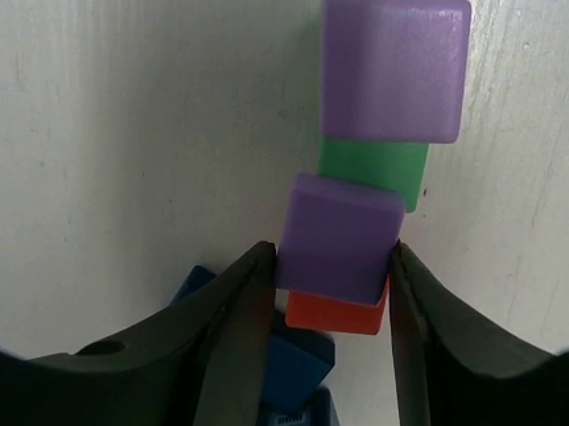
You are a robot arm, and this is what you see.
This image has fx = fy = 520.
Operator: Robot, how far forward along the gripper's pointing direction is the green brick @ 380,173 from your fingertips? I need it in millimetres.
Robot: 13 millimetres
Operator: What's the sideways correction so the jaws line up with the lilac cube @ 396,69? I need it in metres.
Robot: 0.015 metres to the right
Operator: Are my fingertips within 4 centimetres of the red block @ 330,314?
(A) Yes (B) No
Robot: (A) Yes
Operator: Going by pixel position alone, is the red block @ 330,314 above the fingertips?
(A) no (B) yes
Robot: (A) no
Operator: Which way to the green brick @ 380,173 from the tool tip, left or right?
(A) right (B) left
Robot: (A) right
